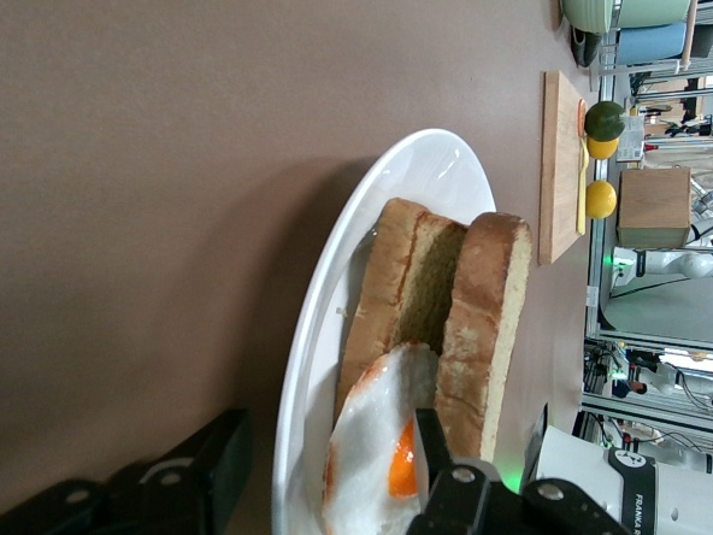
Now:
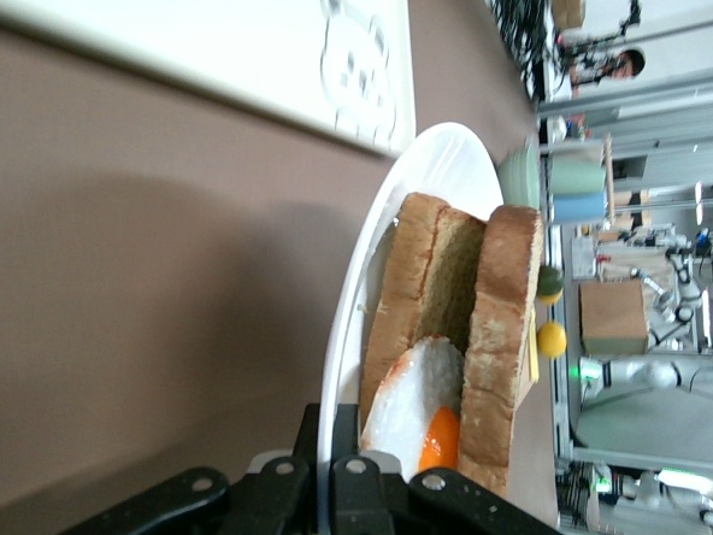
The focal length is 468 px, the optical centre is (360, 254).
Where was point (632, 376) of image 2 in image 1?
[668, 265]
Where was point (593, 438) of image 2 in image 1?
[620, 322]
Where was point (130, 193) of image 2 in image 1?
out of view
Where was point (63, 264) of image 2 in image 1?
out of view
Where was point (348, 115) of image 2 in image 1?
out of view
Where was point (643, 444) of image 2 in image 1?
[672, 329]
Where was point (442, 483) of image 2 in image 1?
on the gripper
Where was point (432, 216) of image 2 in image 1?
moved
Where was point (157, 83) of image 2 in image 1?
out of view
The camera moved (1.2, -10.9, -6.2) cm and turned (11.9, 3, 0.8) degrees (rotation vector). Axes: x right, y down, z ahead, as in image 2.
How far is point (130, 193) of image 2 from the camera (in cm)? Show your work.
Same point in image 1: out of view, so can't triangulate
Depth: about 17.1 cm
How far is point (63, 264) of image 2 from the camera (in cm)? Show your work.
Same point in image 1: out of view, so can't triangulate
Depth: about 14.8 cm
